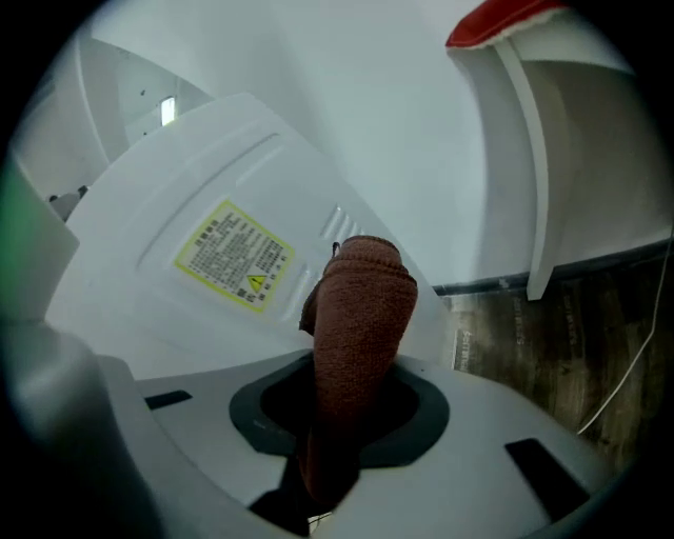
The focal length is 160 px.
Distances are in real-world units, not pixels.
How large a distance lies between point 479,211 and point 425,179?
0.15 metres

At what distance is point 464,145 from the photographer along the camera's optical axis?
0.19 metres

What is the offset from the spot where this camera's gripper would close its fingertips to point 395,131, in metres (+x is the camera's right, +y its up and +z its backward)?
(0.107, 0.306, -0.115)

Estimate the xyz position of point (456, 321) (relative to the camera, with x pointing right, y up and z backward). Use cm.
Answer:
(48.1, -20.8, -55.4)

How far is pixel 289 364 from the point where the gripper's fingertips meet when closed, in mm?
37

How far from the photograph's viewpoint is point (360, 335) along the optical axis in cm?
7.0

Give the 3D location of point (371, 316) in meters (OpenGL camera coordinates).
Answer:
(0.014, -0.021, -0.071)

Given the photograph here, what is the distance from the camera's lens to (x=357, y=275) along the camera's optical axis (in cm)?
7.7

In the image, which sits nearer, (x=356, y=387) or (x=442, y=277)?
(x=356, y=387)

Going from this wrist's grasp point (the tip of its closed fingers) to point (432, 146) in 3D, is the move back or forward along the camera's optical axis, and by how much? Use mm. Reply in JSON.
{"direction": "forward", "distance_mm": 114}

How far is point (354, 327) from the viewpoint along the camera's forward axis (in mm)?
71

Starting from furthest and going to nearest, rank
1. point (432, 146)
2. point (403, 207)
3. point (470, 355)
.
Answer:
1. point (470, 355)
2. point (403, 207)
3. point (432, 146)

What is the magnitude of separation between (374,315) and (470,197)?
0.38 metres

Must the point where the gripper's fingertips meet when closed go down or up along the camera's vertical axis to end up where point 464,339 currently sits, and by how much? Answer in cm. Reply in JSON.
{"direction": "down", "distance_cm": 21.2}

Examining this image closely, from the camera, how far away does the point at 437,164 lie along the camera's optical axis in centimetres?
24.6

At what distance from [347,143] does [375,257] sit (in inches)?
13.18

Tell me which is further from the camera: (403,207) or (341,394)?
(403,207)

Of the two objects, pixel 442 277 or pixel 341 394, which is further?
pixel 442 277

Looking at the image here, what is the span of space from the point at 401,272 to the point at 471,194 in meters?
0.35

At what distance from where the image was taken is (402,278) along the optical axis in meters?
0.08

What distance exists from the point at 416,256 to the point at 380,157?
1.147 feet

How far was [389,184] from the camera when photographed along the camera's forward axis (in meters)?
0.34

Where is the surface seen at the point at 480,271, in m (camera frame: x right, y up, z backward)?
(0.487, 0.001, -0.444)

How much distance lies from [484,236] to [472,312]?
0.36 meters

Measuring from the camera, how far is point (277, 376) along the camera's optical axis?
0.07 metres

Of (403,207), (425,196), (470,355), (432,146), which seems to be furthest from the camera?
(470,355)

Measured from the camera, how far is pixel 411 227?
1.416 ft
